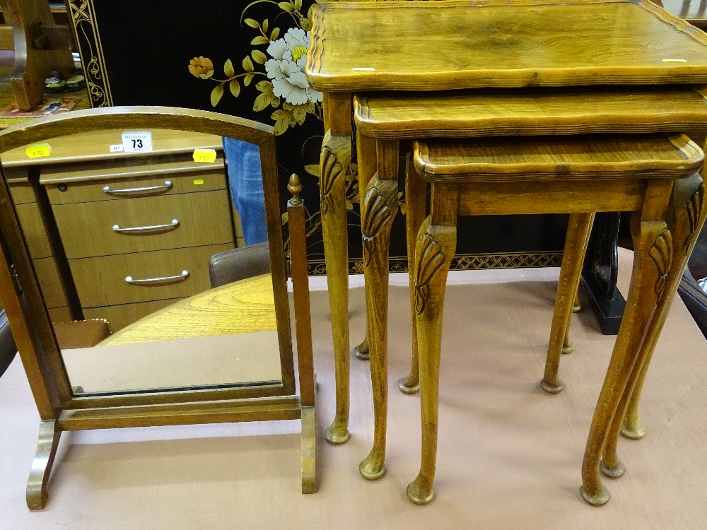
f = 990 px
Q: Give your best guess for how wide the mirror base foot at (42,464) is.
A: approx. 24 millimetres
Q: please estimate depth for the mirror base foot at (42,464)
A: approx. 1194 millimetres
